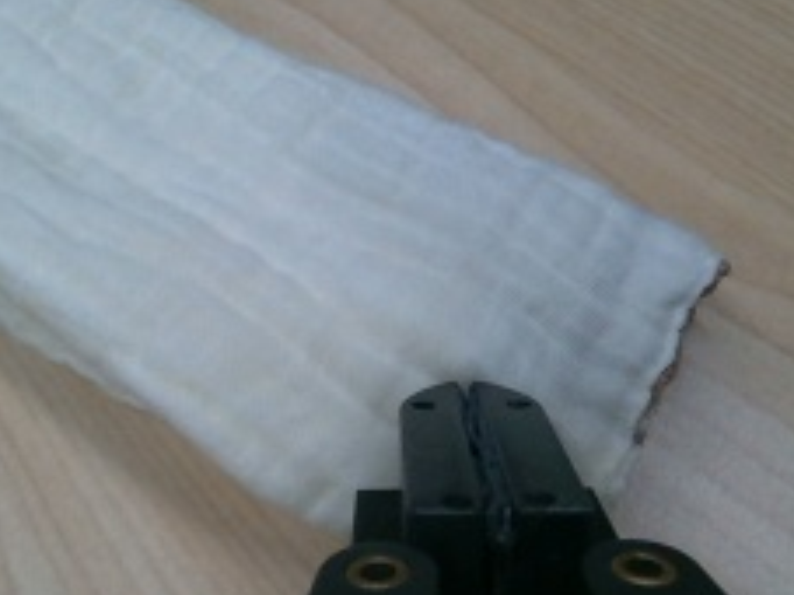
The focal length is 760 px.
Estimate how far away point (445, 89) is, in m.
0.151
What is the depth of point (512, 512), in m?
0.074
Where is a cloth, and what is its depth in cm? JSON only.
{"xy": [187, 236], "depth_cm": 11.7}
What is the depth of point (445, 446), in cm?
8.6
